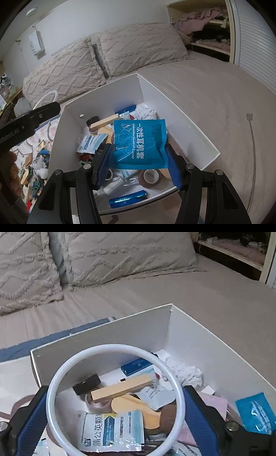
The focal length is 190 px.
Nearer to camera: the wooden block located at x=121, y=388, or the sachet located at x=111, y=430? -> the sachet
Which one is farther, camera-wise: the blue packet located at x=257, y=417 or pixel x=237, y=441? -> the blue packet located at x=257, y=417
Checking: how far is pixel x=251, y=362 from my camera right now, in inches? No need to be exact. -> ~16 inches
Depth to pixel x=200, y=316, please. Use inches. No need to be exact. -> ~21 inches
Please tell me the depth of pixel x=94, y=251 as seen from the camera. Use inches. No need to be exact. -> ~23 inches
